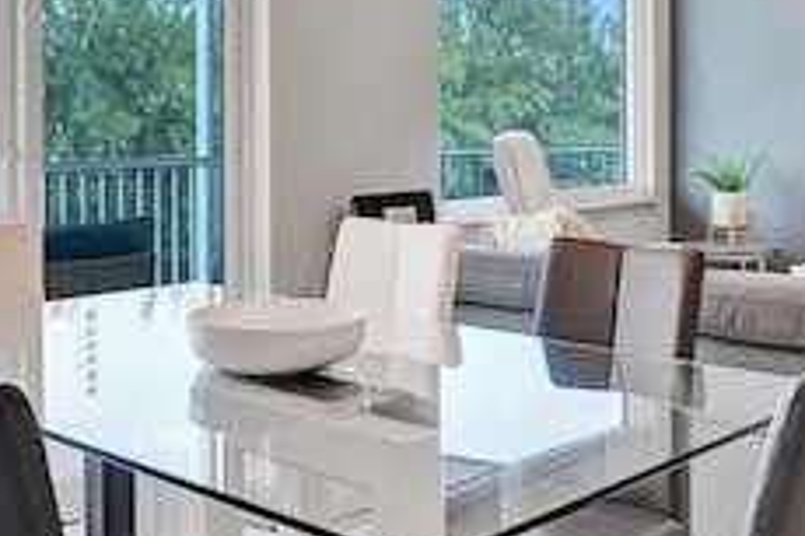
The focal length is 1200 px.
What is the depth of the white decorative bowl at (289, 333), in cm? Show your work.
Edges: (187, 333), (367, 333)
Physical size: about 33.6 cm
Size in pixels = 367 - 187 = 180 px
Distance from the camera = focal length * physical size / size in pixels = 1200 * 33.6 / 180 = 224.0 cm
